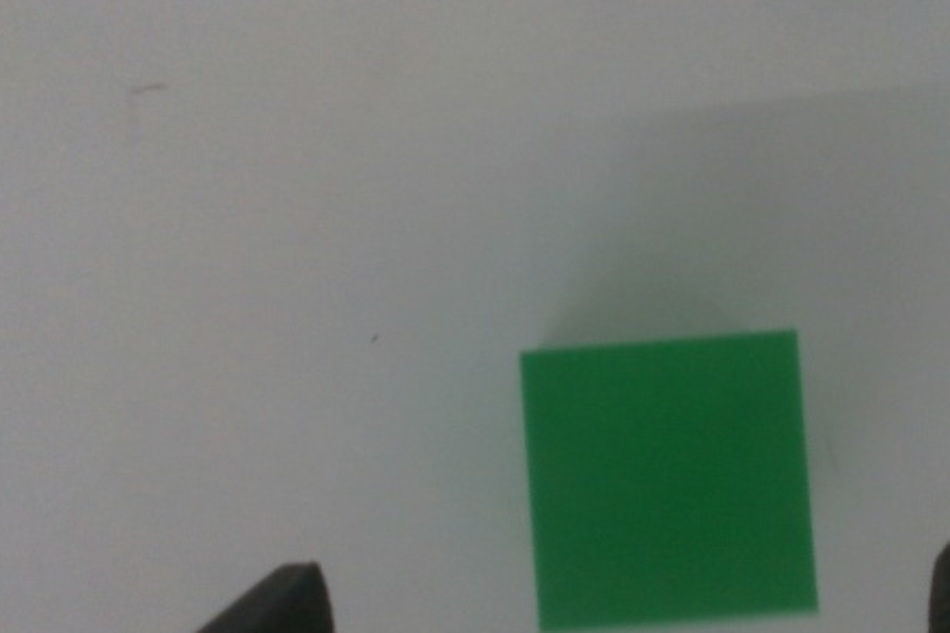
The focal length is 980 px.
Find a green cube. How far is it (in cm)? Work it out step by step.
Pixel: (663, 420)
Edge pixels: (658, 343), (679, 621)
Size in the image = √((679 − 658)² + (621 − 343)²) = 279 px
Actual size ≈ 4.9 cm
Distance = focal length × actual size / size in the image = 980 × 4.9 / 279 = 17.2 cm
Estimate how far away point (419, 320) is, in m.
0.221
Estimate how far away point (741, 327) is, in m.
0.222
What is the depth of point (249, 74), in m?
0.220
